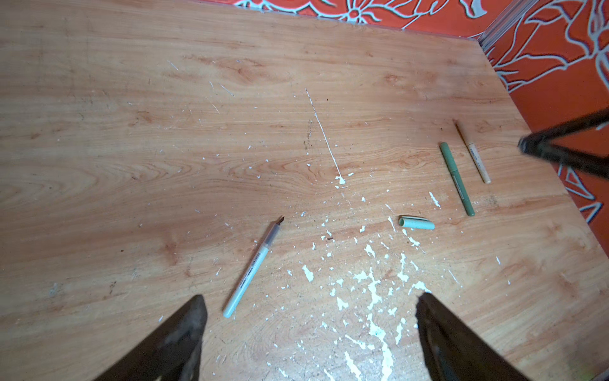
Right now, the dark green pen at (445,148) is 17.1 inches from the gripper tips.
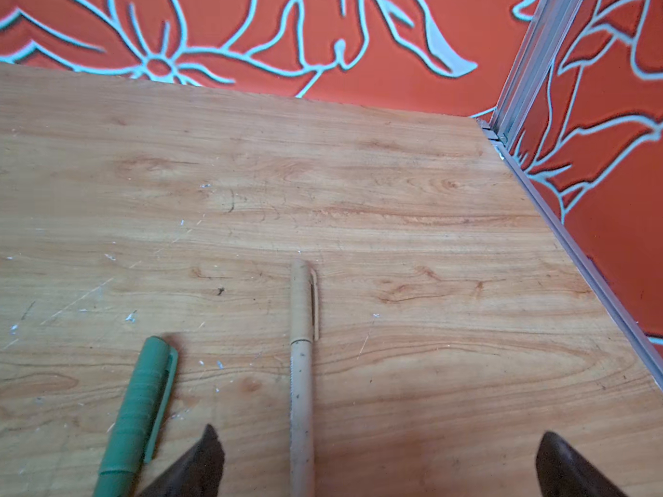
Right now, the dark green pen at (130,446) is 4.5 inches from the gripper tips.
